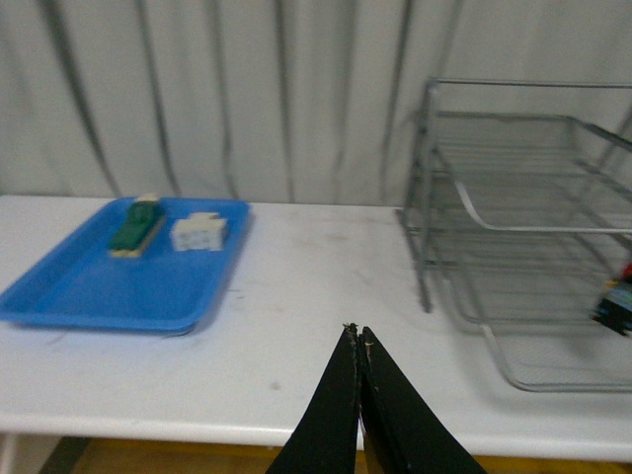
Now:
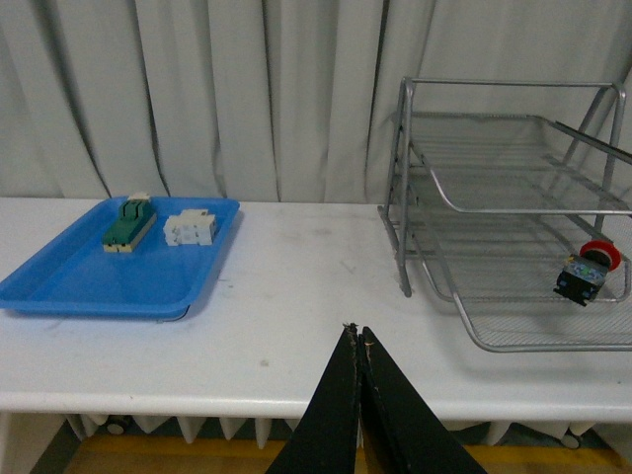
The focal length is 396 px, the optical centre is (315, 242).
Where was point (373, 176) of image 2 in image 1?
[391, 179]
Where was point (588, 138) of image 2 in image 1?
[625, 143]
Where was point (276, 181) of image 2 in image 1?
[289, 183]
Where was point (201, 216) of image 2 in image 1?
[211, 220]
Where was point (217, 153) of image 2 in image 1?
[228, 154]
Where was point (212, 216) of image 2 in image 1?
[223, 220]
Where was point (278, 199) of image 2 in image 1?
[292, 201]
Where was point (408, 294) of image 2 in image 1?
[427, 310]
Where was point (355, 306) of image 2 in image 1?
[372, 323]
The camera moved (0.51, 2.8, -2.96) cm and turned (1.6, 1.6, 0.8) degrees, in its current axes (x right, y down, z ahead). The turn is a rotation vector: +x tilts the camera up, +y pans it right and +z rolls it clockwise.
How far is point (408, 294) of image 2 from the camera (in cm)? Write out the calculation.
Match in image 1: (427, 310)
Lens distortion: small
Corrected for the turn = (427, 310) rotated by (-1.6, -1.6, -0.8) degrees = (417, 319)
Shift in y = 319 − 294 = 25 px
Pixels from centre = 319 − 242 = 77 px
Depth = (focal length × move down − pixels from centre × move ahead) / shift = (396 × 2.8 − 77 × (-2.96)) / 25 = (1108.8 − (-227.92)) / 25 = 1336.72 / 25 = 53.5 cm
